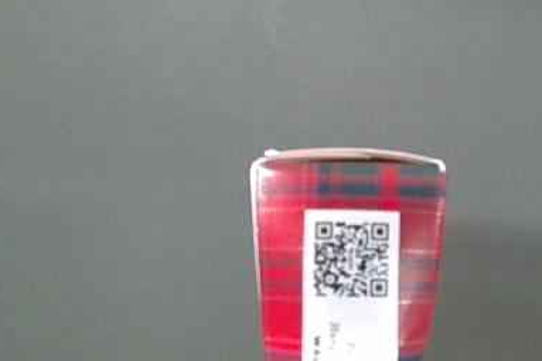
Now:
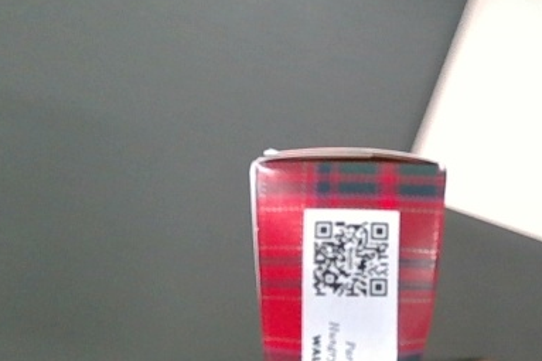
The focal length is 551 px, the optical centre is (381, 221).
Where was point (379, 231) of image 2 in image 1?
moved
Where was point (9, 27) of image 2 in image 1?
[265, 123]
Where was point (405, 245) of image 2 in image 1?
moved
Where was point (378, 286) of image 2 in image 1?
moved
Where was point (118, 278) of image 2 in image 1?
hidden
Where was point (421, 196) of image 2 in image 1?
moved
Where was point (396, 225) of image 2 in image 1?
moved
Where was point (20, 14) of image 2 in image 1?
[274, 109]
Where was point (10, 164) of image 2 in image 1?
hidden
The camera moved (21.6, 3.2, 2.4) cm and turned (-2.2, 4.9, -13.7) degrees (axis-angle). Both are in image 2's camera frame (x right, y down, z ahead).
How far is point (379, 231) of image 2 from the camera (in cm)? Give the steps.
Same point in image 1: it moved, so can't triangulate
Depth ≈ 12.1 cm
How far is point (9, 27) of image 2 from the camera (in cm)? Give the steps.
Same point in image 1: (265, 123)
Lens distortion: small
Corrected for the turn = (265, 123) rotated by (2.2, -4.9, 13.7) degrees = (244, 68)
Shift in x = 244 − 9 = 235 px
Pixels from centre = 244 − 381 = -137 px
Depth = (focal length × move right − pixels from centre × move ahead) / shift = (551 × 21.6 − (-137) × 2.4) / 235 = (11901.6 − (-328.8)) / 235 = 12230.4 / 235 = 52.0 cm
